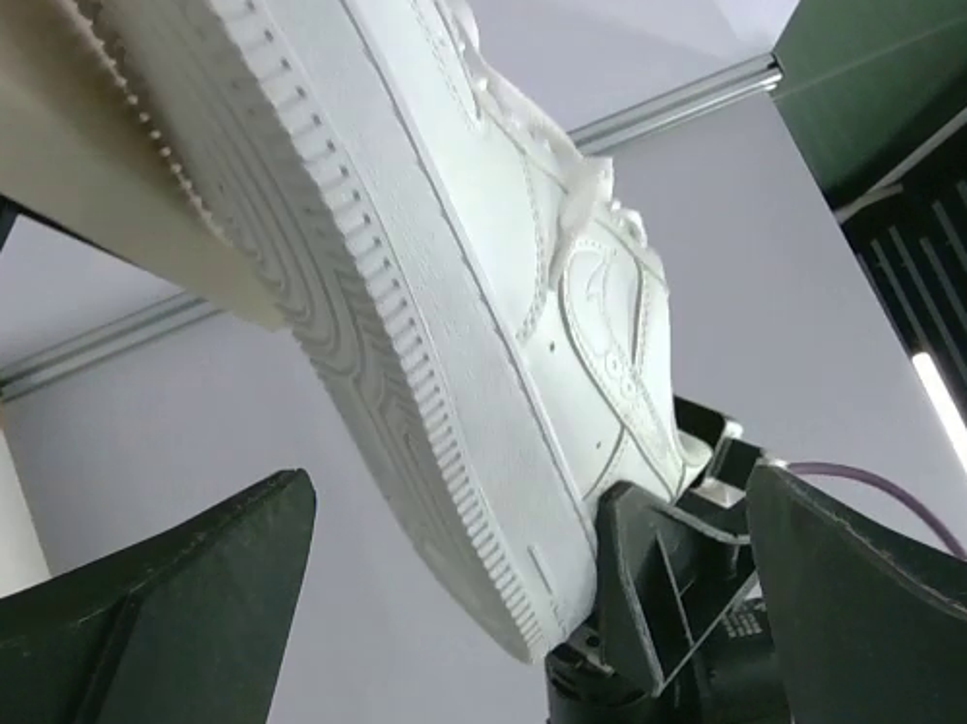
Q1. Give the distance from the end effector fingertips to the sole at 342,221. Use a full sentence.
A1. Distance from the claw tips to the sole at 342,221 is estimated at 2.4 in.

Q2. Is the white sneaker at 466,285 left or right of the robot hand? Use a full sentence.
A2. The white sneaker at 466,285 lies to the gripper's left.

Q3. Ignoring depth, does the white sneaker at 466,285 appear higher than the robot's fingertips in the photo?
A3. Yes.

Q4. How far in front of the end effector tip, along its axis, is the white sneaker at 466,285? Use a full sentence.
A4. Along where the gripper points, the separation between its tips and the white sneaker at 466,285 is 1.7 in.

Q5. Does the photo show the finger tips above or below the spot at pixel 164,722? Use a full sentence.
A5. The finger tips appear above the spot at pixel 164,722 in the photo.

